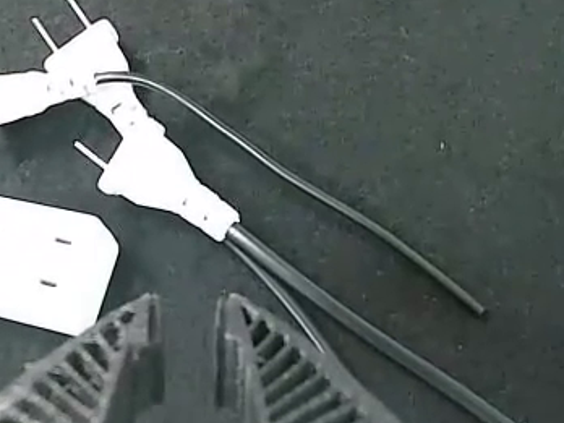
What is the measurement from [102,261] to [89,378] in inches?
3.45

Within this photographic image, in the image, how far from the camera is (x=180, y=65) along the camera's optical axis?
0.234 m

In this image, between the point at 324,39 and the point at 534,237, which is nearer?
the point at 534,237

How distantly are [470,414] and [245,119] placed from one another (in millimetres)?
106

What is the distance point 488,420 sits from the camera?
0.638 ft

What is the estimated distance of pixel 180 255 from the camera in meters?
0.210

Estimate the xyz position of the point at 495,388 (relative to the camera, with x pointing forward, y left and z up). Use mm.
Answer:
(198, -55, -46)

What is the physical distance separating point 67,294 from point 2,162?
5.9cm

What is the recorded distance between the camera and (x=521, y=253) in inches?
8.33

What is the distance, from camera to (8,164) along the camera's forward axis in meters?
0.221

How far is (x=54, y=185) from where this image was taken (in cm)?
21.8

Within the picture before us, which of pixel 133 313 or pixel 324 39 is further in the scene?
pixel 324 39

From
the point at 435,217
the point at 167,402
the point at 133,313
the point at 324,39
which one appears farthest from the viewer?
the point at 324,39

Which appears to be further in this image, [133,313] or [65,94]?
[65,94]

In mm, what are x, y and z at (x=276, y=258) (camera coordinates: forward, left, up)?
(209, 2, -13)

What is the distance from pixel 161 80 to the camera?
0.761 ft

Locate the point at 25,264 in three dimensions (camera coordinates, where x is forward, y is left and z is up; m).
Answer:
(0.188, 0.067, -0.014)

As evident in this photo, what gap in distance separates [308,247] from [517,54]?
0.090 m

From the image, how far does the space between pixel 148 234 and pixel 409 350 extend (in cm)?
8.0

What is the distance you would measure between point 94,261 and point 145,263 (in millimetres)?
21

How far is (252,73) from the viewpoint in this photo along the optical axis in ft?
0.763

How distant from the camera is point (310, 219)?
21.5 cm

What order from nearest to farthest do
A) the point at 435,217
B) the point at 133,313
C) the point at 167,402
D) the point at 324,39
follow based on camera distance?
1. the point at 133,313
2. the point at 167,402
3. the point at 435,217
4. the point at 324,39
